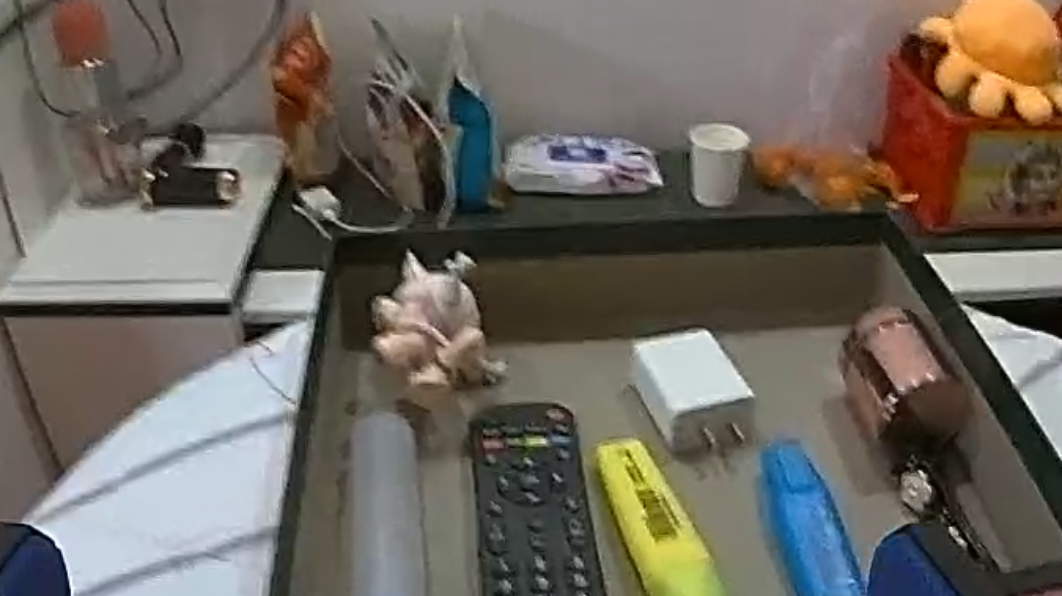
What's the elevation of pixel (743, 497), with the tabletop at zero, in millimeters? 0mm
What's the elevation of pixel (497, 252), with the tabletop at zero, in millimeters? 40mm
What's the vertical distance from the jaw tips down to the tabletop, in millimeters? 188mm
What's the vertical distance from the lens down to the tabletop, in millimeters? 288mm
